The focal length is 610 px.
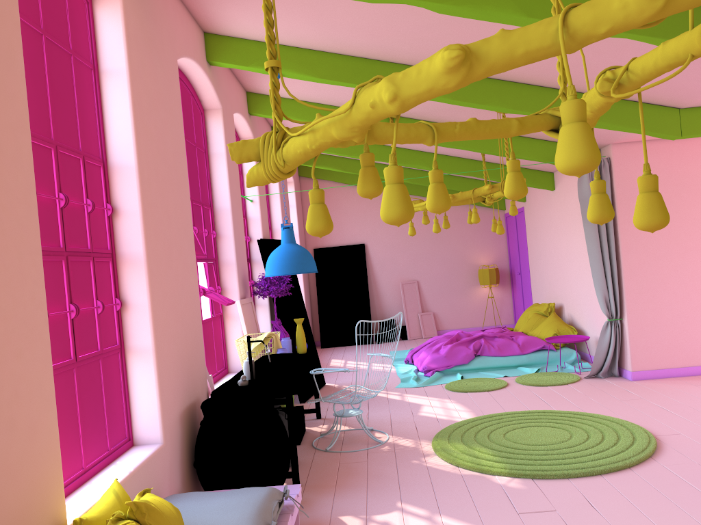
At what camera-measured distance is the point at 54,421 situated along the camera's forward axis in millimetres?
2598

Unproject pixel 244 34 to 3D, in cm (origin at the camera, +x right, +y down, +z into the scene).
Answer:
(-101, -224, 578)

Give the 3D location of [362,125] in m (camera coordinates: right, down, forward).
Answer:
(0.04, -0.43, 1.83)

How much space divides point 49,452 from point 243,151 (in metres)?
1.50

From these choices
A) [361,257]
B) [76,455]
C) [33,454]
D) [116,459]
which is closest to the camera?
[33,454]

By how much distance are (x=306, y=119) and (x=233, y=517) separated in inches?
228

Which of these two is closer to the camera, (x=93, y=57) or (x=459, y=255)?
(x=93, y=57)

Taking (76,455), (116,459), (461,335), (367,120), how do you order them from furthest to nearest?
1. (461,335)
2. (116,459)
3. (76,455)
4. (367,120)

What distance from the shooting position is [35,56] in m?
3.15

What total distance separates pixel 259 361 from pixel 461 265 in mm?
8899

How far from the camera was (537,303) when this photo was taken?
35.3 ft

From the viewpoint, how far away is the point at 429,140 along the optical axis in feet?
7.91

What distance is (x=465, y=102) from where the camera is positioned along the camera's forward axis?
5834mm

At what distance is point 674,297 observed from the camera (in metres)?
7.45

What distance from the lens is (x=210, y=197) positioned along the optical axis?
639 centimetres

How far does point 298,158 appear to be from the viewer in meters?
2.18

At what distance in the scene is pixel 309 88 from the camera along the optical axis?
7.28 m

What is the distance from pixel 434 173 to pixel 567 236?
25.1 feet

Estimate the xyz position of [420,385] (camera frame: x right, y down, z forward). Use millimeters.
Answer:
(955, 1587, 8264)

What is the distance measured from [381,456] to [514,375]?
142 inches

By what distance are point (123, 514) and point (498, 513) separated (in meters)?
2.47

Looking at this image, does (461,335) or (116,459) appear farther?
(461,335)

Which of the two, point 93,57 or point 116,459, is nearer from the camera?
point 116,459
